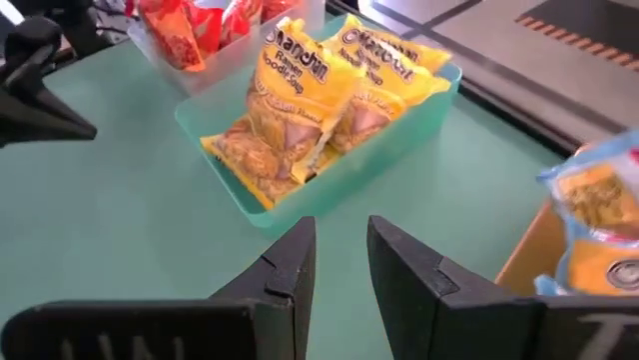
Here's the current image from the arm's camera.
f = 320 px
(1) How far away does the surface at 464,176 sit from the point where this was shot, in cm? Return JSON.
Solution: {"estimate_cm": 33.1}
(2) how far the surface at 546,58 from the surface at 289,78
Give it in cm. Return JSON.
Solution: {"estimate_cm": 184.6}
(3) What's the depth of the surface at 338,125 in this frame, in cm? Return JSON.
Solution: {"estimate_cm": 32.0}
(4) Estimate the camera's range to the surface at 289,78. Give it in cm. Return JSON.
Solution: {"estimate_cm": 30.1}
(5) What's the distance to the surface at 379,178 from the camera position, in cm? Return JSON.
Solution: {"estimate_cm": 34.3}
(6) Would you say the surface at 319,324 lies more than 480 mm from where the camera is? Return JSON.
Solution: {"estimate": false}
